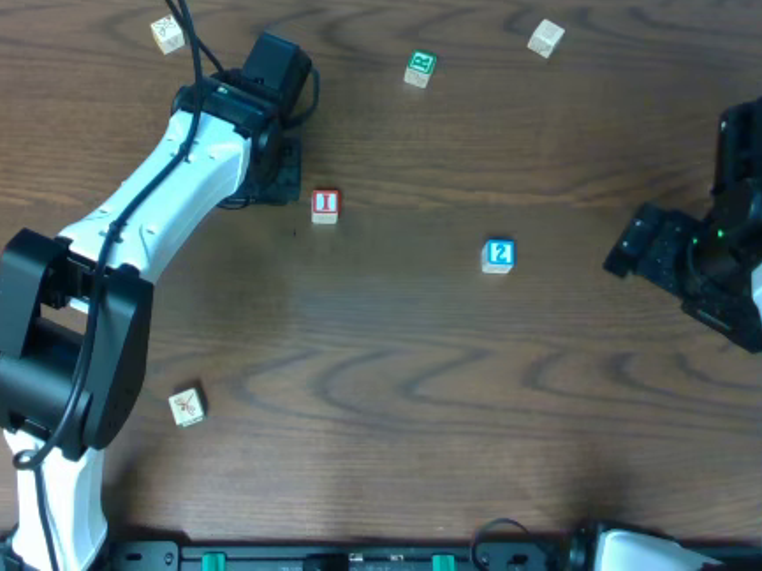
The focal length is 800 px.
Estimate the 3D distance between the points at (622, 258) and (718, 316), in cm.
8.9
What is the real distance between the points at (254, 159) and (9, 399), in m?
0.266
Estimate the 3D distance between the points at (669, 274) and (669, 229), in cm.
3.7
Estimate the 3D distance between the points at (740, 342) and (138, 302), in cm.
49.3
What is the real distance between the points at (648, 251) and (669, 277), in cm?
2.7
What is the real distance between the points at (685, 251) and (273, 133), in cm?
34.1
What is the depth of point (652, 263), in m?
0.661
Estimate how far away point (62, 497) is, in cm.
57.9
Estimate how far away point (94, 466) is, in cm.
61.0
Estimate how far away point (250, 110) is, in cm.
63.3
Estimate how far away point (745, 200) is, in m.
0.500
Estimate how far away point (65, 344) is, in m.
0.516
